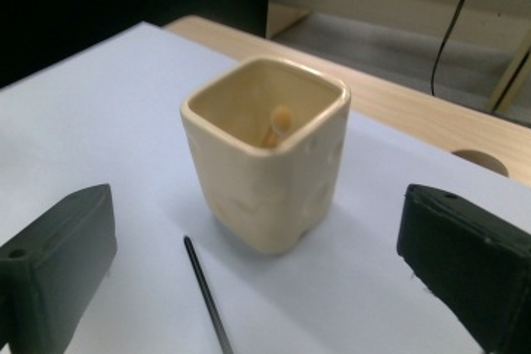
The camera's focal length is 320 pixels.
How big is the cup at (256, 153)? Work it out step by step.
Actual span ≈ 13.1 cm
Endpoints: (242, 240), (273, 58)
Span in pixels = √((273 − 242)² + (240 − 58)²) = 185 px
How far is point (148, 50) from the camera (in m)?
0.497
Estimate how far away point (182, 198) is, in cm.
29.0
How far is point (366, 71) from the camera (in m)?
1.536
